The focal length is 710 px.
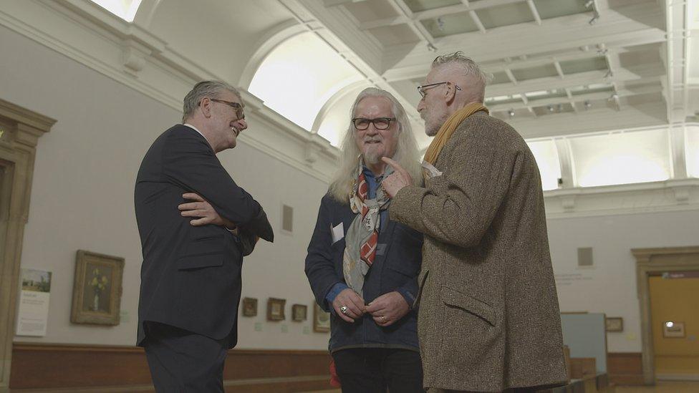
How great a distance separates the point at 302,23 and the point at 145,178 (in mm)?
10456

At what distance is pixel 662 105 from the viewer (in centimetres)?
1889

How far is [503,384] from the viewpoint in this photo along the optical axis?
251 cm

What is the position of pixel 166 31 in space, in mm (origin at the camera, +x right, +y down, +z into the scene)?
(-3046, -2754, 11789)

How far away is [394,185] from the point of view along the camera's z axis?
2934mm

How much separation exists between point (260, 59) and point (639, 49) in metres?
8.29

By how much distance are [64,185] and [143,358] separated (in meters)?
2.91

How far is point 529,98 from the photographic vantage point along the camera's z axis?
1884 centimetres

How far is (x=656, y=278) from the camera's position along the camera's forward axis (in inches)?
1053

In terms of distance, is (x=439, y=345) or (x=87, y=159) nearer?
(x=439, y=345)

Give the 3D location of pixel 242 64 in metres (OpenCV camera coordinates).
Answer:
(-2.06, -2.55, 13.66)

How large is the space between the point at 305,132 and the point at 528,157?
13.3 metres

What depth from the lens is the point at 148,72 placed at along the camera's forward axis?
11.5 metres

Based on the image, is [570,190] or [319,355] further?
[570,190]

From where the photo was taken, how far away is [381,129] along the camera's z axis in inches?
140

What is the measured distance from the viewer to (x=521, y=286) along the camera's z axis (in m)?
2.59

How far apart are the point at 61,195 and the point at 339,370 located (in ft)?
24.6

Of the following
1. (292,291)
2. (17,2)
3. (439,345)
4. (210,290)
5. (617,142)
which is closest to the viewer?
(439,345)

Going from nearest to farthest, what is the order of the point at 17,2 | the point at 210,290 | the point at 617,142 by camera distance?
the point at 210,290 → the point at 17,2 → the point at 617,142

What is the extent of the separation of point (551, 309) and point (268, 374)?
1198 cm

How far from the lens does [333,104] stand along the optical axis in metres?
16.8

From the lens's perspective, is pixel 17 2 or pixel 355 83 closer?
pixel 17 2

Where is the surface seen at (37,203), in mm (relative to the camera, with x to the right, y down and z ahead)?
(-4091, 94, 9289)
